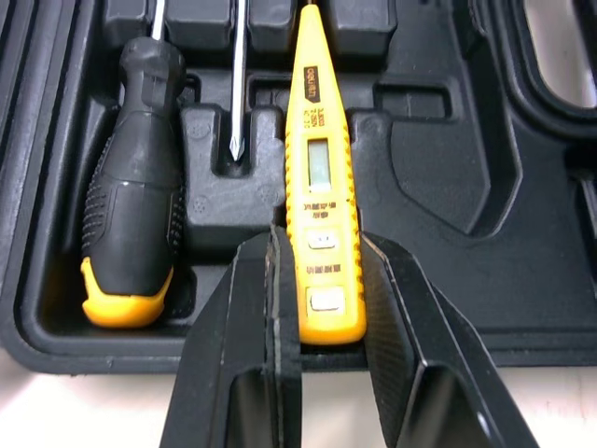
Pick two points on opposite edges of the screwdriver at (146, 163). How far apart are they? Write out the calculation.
Actual size ≈ 2.2 cm
Opposite edges: (98, 162), (180, 164)
Apparent size = sqrt((180 - 98)^2 + (164 - 162)^2) = 82 px
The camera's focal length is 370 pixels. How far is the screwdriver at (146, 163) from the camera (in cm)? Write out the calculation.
Distance from the camera = focal length * actual size / apparent size = 370 * 2.2 / 82 = 9.9 cm
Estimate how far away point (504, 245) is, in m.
0.11
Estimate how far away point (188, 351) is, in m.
0.06
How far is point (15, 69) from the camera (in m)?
0.10
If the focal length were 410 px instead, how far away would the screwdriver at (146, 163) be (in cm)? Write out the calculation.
Distance from the camera = focal length * actual size / apparent size = 410 * 2.2 / 82 = 11.0 cm
